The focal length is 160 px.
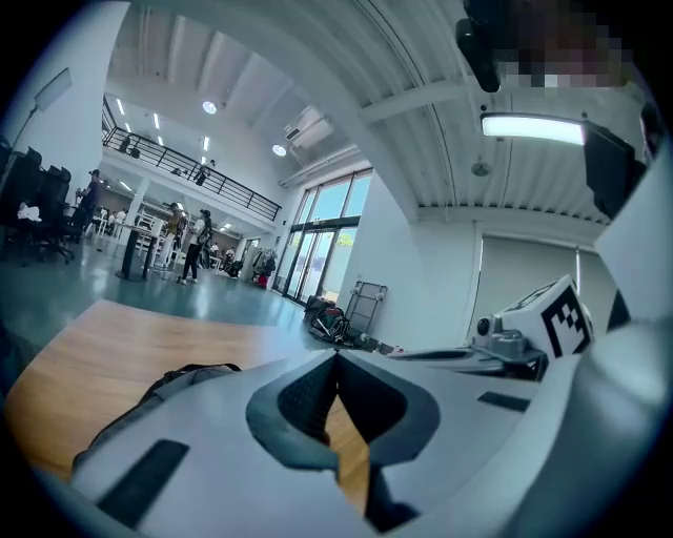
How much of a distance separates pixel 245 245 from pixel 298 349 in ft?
26.708

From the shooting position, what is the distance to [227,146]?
4309mm

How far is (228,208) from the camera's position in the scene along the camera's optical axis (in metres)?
5.116

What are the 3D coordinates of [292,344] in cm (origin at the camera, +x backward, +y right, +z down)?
(-84.9, -24.7, 42.4)

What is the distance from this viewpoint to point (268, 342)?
2.553ft

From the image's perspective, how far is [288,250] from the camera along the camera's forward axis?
563.7 cm

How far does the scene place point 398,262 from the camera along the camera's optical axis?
8.954 ft

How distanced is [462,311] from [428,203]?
71.73 inches

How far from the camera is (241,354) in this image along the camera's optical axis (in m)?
0.569

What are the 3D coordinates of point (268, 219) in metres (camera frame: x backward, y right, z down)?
(-6.219, -2.823, -2.183)

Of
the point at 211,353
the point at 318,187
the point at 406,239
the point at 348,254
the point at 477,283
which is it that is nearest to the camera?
the point at 211,353

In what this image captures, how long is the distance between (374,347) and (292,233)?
15.897 ft

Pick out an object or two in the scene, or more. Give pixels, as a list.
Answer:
- backpack (174, 379)

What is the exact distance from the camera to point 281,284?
5.387 meters

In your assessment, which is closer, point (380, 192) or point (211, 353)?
point (211, 353)

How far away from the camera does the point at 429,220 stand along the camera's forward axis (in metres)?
2.530

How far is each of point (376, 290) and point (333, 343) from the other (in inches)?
46.07

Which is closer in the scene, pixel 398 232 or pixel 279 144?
pixel 398 232
